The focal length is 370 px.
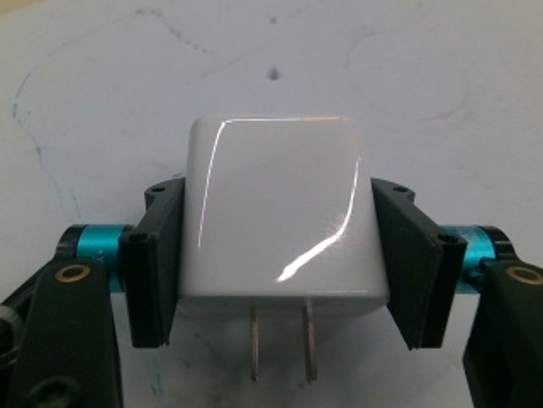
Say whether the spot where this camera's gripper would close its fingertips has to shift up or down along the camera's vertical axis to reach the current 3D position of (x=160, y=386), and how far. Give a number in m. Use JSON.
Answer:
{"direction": "down", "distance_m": 0.041}

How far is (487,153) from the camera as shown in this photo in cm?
14.1

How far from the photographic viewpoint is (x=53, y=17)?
157 millimetres

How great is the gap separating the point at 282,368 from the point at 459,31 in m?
0.163

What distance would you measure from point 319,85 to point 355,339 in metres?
0.096

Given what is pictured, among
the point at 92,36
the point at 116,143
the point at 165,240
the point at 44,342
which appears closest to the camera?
the point at 44,342

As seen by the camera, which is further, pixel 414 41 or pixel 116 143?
pixel 414 41

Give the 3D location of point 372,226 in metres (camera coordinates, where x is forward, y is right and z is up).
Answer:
(0.082, 0.022, -0.005)

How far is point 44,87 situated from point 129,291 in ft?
0.372

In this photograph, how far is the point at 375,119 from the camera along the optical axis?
14.4cm

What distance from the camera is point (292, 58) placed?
0.156m

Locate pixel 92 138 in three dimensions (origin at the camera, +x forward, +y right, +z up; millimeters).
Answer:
(130, -66, 24)

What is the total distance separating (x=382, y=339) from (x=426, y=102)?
94 mm

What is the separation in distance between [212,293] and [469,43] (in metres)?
0.163

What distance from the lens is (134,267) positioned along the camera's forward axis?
0.067 m

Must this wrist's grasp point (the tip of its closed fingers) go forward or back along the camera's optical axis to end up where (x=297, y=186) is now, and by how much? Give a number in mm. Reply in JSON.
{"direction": "back", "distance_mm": 32}

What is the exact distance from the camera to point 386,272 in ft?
0.265

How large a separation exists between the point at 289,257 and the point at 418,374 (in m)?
0.059

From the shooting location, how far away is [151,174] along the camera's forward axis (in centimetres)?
12.5

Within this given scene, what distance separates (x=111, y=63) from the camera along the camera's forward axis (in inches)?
5.79

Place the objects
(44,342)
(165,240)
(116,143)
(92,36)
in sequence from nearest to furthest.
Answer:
1. (44,342)
2. (165,240)
3. (116,143)
4. (92,36)

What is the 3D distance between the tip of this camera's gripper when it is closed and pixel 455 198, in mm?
65

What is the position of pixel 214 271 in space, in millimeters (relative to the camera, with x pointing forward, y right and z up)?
(74, -12, -14)

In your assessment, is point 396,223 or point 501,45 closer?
point 396,223

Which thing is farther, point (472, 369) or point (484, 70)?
point (484, 70)

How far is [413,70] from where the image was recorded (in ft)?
0.518

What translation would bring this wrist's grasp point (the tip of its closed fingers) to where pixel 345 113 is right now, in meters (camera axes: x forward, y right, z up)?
(0.031, 0.028, 0.043)
